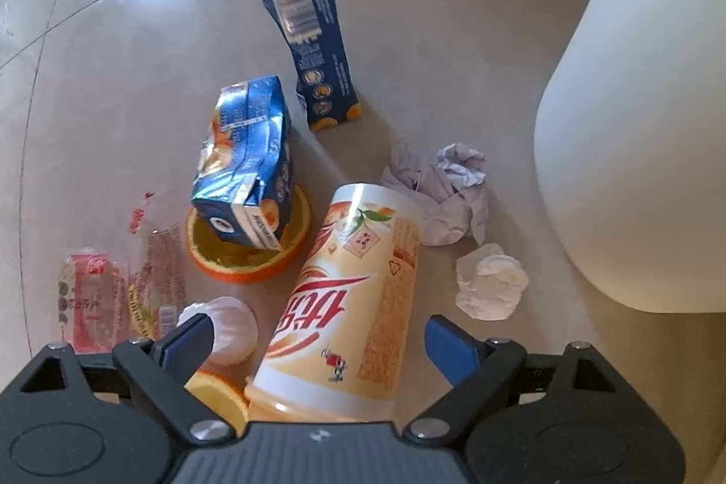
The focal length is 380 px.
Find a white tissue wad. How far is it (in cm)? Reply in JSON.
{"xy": [490, 279], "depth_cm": 23.1}
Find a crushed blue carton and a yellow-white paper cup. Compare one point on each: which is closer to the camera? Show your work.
Crushed blue carton: pixel (242, 165), depth ≈ 22.0 cm
Yellow-white paper cup: pixel (348, 296), depth ≈ 18.9 cm
Comparison: 18.9 < 22.0
Closer: yellow-white paper cup
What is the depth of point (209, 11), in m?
0.337
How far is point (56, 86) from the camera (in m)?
0.349
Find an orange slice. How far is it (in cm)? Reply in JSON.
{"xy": [248, 254], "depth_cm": 24.3}
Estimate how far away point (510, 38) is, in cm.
29.1
